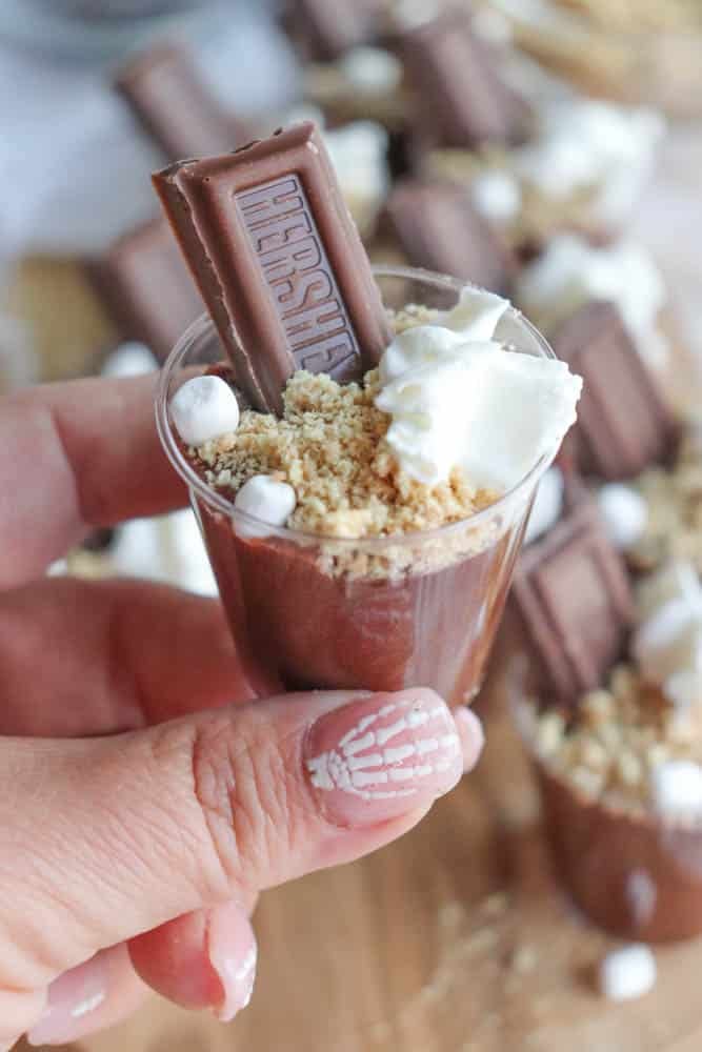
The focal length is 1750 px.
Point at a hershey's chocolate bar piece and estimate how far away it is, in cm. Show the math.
Location: (278, 262)
Opposite edges: (232, 155), (339, 380)
Apparent size = sqrt((339 - 232)^2 + (380 - 155)^2) = 249 px
True size: about 2.8 cm
Depth = focal length * true size / apparent size = 1750 * 2.8 / 249 = 19.7 cm
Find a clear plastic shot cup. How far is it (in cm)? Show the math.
Location: (361, 577)
Opposite edges: (206, 318), (453, 703)
Apparent size = sqrt((453 - 206)^2 + (703 - 318)^2) = 457 px
True size: about 5.2 cm
Depth = focal length * true size / apparent size = 1750 * 5.2 / 457 = 19.9 cm
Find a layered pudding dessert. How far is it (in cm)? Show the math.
Location: (351, 431)
Opposite edges: (254, 145), (452, 701)
Apparent size = sqrt((452 - 254)^2 + (701 - 145)^2) = 590 px
True size: about 6.5 cm
Depth = focal length * true size / apparent size = 1750 * 6.5 / 590 = 19.3 cm
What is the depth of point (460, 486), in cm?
18.8
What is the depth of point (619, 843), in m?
0.284
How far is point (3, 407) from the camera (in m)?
0.248
